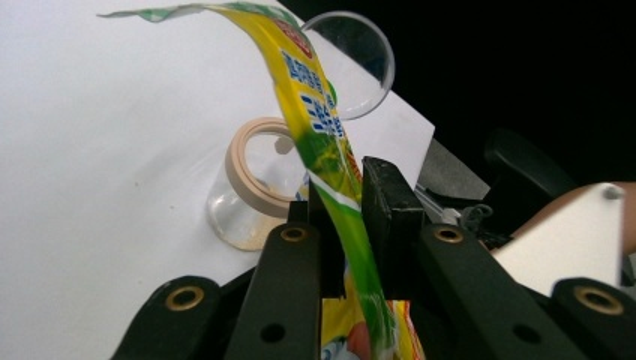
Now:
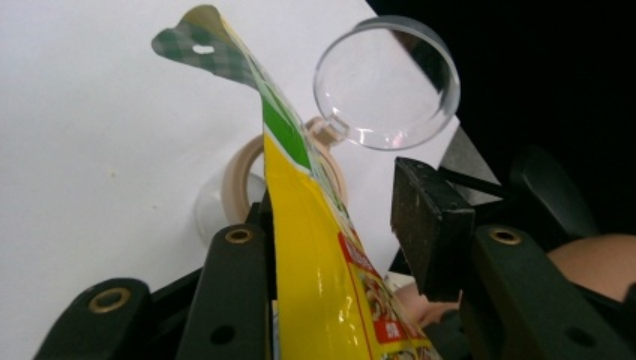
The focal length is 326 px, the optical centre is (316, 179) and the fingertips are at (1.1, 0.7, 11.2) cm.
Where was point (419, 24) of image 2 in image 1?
[356, 13]
